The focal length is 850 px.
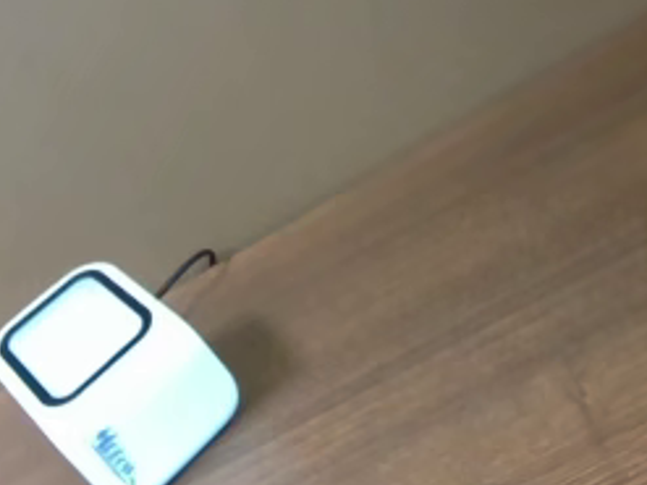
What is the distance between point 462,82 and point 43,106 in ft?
0.98

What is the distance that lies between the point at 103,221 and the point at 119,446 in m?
0.23

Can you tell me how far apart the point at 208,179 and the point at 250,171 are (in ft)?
0.10

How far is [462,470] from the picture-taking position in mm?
356

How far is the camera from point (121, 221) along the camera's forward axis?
0.64 meters

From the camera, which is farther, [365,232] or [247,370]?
[365,232]

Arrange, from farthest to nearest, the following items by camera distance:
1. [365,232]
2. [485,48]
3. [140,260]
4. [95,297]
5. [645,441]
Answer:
[140,260]
[485,48]
[365,232]
[95,297]
[645,441]

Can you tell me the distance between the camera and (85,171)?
62.1 centimetres

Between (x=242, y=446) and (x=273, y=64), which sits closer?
(x=242, y=446)

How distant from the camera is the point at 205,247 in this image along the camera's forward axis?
2.164 ft

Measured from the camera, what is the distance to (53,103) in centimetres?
59.6

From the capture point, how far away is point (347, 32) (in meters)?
0.59

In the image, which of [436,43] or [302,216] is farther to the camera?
[302,216]

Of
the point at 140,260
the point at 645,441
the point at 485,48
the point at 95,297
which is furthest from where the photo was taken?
the point at 140,260

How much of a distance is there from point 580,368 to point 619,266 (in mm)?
65

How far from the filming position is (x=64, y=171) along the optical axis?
0.62 m

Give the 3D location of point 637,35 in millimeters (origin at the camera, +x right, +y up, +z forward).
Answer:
(224, 147, 580)

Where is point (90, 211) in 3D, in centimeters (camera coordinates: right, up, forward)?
(-17.0, 2.5, 63.6)

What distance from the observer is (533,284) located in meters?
0.43

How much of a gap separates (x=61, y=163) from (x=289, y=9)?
19.8 centimetres

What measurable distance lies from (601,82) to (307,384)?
28.0cm

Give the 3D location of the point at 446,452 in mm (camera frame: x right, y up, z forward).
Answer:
(53, -88, 368)

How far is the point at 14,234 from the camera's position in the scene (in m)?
0.64
